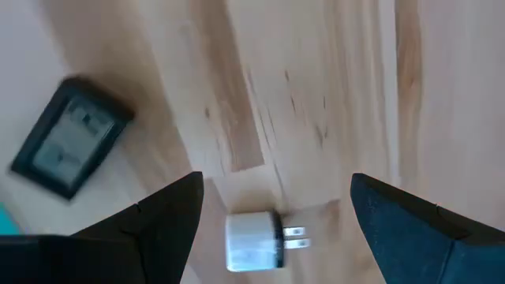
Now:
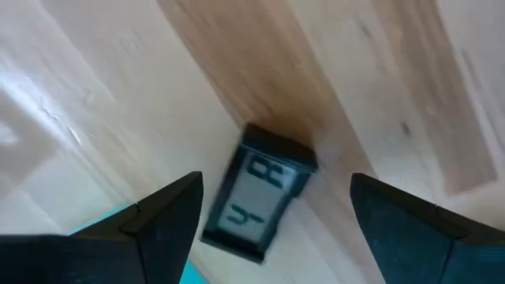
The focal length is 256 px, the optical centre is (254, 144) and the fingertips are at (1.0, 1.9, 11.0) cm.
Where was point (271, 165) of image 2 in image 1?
[90, 113]
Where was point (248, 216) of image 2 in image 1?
[64, 156]
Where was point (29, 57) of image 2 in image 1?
out of view
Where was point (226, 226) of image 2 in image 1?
[40, 164]
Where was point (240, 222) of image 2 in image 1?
[55, 161]
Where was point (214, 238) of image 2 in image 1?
[25, 173]
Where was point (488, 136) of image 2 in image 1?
[259, 131]
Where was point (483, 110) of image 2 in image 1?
[257, 111]
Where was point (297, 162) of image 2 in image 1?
[113, 115]
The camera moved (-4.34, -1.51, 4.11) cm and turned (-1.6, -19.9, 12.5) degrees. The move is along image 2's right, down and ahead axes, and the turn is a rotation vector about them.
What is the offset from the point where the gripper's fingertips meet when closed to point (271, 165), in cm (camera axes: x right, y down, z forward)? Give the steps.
In image 1: (90, 113)
Lens distortion: small
With the camera's turn undone = (90, 113) rotated by (1.6, 19.9, -12.5) degrees = (192, 133)
Parallax in x = 192 - 271 = -79 px
Pixels from centre = 192 - 254 = -62 px
Depth = (focal length * move right - pixels from centre * move ahead) / parallax = (256 * (-4.34) - (-62) * 4.11) / (-79) = (-1111.04 - (-254.82)) / (-79) = -856.22 / (-79) = 10.8 cm
Right of the camera = (x - centre x) * depth / focal length = (271 - 254) * 10.8 / 256 = 0.7 cm
Down from the camera = (y - centre y) * depth / focal length = (165 - 144) * 10.8 / 256 = 0.9 cm
From the fingertips = (right, down, depth) - fingertips = (0.7, 0.9, 10.8) - (1.0, 1.9, 11.0) = (-0.3, -1.0, -0.2) cm
Between the fingers? maybe
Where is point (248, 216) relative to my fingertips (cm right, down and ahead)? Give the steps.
In image 1: (64, 156)
Lens distortion: small
With the camera's turn undone = (64, 156) rotated by (1.6, 19.9, -12.5) degrees = (182, 173)
Parallax in x = 182 - 248 = -66 px
Pixels from centre = 182 - 254 = -72 px
Depth = (focal length * move right - pixels from centre * move ahead) / parallax = (256 * (-4.34) - (-72) * 4.11) / (-66) = (-1111.04 - (-295.92)) / (-66) = -815.12 / (-66) = 12.4 cm
Right of the camera = (x - centre x) * depth / focal length = (248 - 254) * 12.4 / 256 = -0.3 cm
Down from the camera = (y - centre y) * depth / focal length = (216 - 144) * 12.4 / 256 = 3.5 cm
From the fingertips = (right, down, depth) - fingertips = (-0.3, 3.5, 12.4) - (1.0, 1.9, 11.0) = (-1.3, 1.6, 1.4) cm
Between the fingers? no
